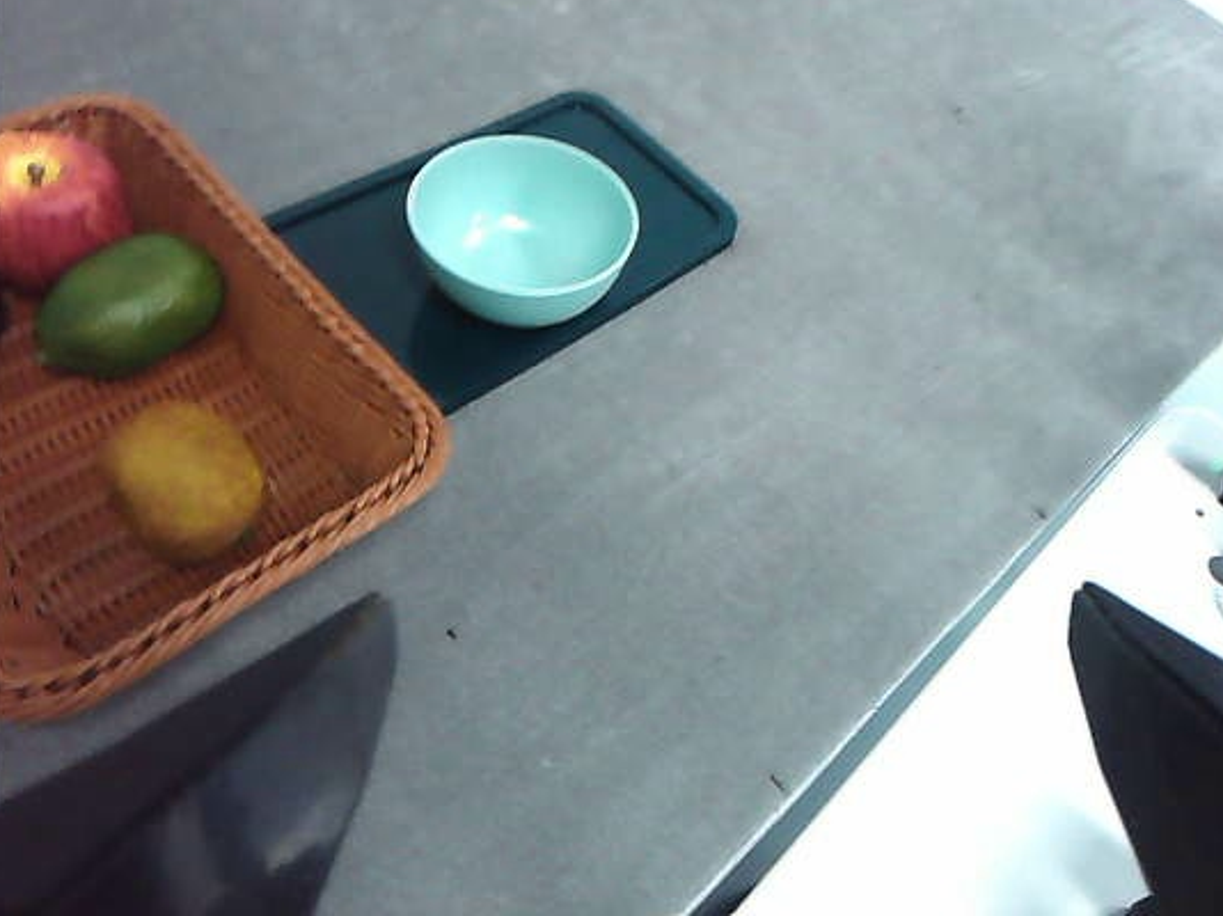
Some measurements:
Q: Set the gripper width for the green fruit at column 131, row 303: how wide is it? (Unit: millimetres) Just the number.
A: 55
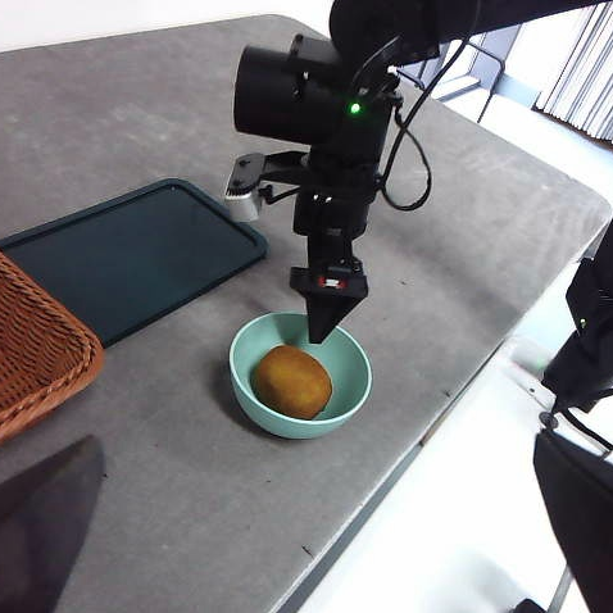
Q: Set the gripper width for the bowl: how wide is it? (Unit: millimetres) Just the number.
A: 118
